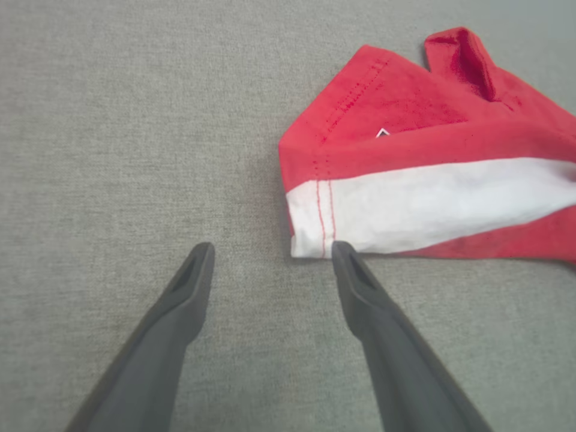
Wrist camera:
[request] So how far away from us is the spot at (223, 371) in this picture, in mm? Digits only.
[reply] 109
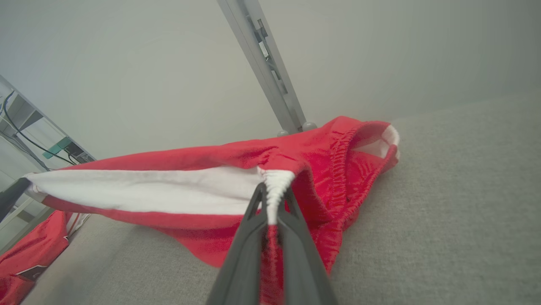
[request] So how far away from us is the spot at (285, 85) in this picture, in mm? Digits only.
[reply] 518
